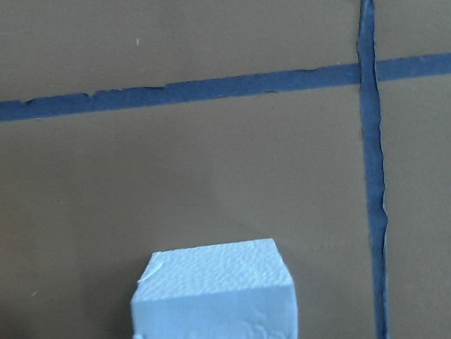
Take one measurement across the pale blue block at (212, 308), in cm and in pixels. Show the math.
Real size ≈ 5.9 cm
Endpoints: (132, 312), (296, 304)
Apparent size = √((296 − 132)² + (312 − 304)²) = 164 px
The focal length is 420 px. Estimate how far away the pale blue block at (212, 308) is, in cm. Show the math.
Depth = focal length × real size ÷ apparent size = 420 × 5.9 ÷ 164 = 15.1 cm
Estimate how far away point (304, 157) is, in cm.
20.7
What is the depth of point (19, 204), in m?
0.210
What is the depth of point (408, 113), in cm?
20.4
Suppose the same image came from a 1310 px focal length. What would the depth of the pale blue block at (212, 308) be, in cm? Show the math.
Depth = focal length × real size ÷ apparent size = 1310 × 5.9 ÷ 164 = 47.1 cm
